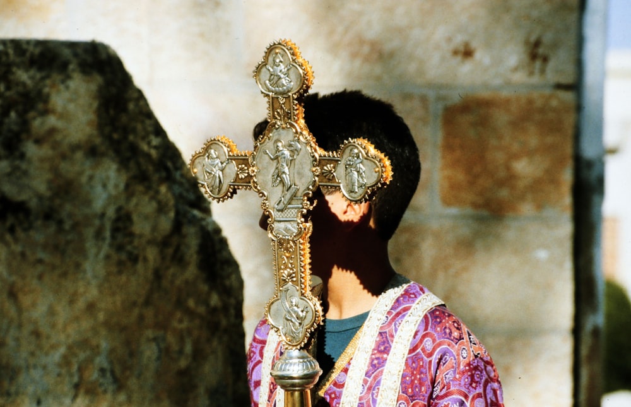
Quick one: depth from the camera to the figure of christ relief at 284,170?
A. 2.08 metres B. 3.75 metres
A.

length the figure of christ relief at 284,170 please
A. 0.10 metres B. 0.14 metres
A.

